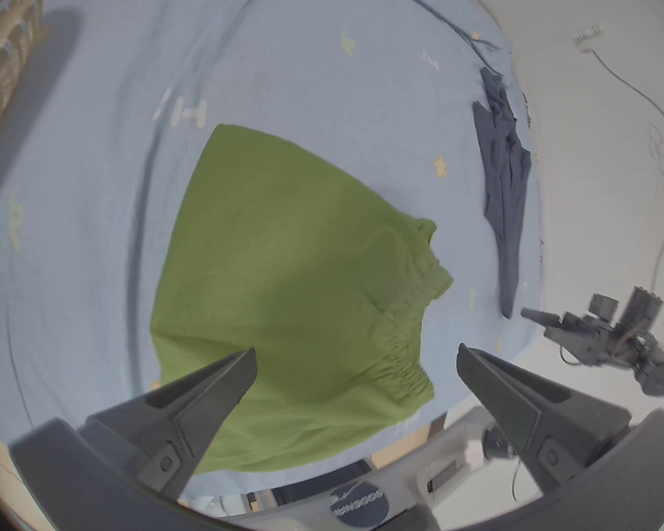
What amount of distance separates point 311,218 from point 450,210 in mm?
253

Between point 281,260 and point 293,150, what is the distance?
0.257 feet

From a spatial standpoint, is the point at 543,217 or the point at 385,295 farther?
the point at 543,217

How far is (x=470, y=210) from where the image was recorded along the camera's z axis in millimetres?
333

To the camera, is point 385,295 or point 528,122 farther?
point 528,122

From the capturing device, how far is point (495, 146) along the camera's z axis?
1.159ft

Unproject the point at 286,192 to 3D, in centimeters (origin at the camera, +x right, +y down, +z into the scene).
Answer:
(-3.1, -4.9, 14.3)

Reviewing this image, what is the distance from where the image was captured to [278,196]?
0.465ft

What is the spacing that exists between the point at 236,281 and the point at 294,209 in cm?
6.3

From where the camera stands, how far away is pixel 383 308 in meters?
0.196

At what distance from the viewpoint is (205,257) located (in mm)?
133

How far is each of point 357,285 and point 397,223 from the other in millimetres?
63

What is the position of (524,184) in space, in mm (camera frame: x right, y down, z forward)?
(592, -241, 487)

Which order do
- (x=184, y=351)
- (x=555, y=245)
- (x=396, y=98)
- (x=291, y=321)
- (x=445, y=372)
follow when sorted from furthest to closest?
1. (x=555, y=245)
2. (x=445, y=372)
3. (x=396, y=98)
4. (x=291, y=321)
5. (x=184, y=351)

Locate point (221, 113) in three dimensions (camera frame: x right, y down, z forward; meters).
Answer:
(-0.100, -0.130, 0.155)

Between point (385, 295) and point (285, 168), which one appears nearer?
point (285, 168)

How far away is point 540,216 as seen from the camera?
0.604 m

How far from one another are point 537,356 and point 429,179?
890mm

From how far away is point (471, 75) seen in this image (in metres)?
0.358

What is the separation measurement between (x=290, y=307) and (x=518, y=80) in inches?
52.59

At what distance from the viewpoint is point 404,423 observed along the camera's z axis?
10.98 inches

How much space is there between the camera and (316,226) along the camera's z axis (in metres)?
0.155

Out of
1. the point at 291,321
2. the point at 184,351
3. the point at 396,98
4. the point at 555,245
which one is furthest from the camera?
the point at 555,245
